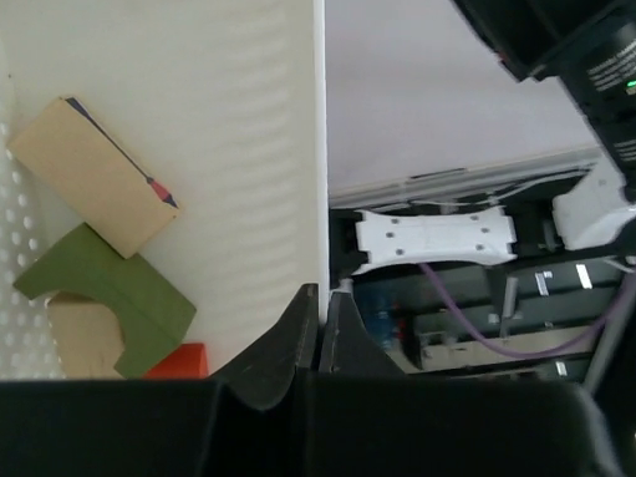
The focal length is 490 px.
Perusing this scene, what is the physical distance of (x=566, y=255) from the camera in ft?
1.878

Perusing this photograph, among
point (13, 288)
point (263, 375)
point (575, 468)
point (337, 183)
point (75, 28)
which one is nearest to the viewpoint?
point (575, 468)

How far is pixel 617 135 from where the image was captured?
31.1cm

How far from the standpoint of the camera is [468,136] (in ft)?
2.624

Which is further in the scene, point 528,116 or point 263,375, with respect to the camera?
point 528,116

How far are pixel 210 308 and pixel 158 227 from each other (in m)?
0.043

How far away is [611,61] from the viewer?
0.912 ft

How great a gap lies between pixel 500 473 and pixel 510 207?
59.8 centimetres

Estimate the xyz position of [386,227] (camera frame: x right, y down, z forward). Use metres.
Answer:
(0.077, -0.012, 0.542)

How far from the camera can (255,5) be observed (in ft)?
0.591

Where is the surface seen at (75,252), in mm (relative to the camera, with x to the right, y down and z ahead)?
(-99, 6, 204)

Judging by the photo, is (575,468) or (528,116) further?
(528,116)

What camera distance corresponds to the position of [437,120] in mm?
773

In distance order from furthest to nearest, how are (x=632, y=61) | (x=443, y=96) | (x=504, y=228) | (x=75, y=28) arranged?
1. (x=443, y=96)
2. (x=504, y=228)
3. (x=632, y=61)
4. (x=75, y=28)

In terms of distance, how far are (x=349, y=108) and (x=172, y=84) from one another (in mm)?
592

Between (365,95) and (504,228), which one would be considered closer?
(504,228)

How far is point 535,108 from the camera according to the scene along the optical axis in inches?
29.57

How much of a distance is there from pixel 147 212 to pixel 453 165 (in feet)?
2.403

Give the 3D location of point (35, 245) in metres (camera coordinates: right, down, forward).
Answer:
(-0.119, 0.003, 0.212)

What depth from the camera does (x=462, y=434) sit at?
0.103 feet

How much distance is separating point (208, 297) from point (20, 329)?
7.9 centimetres

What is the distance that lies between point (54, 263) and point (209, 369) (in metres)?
0.082

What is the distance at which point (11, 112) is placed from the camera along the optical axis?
0.637 feet
